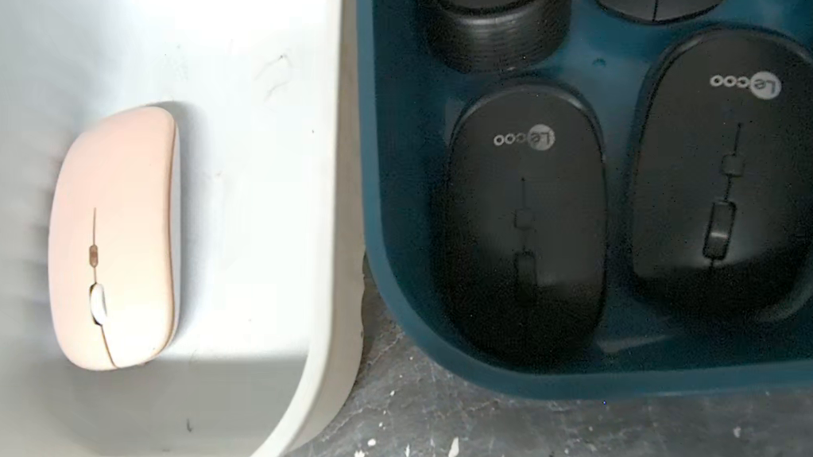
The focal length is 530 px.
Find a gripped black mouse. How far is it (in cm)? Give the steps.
Pixel: (733, 150)
Endpoints: (702, 313), (758, 30)
Size in pixels = √((758 − 702)² + (313 − 30)²) = 288 px
Actual size ≈ 8.9 cm
Distance from the camera = focal length × actual size / size in pixels = 530 × 8.9 / 288 = 16.4 cm
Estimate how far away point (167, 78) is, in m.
0.259
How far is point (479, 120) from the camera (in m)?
0.190
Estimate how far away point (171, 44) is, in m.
0.263
